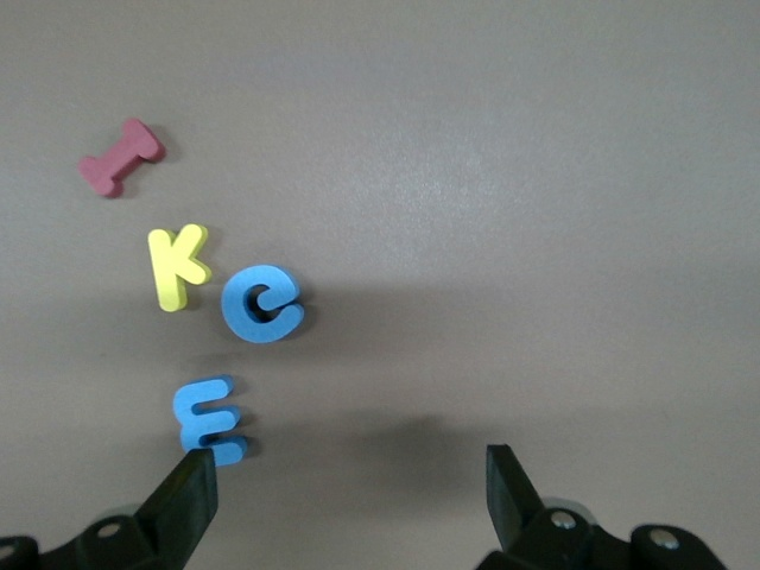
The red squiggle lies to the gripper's left.
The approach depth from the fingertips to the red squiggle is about 1.2 inches.
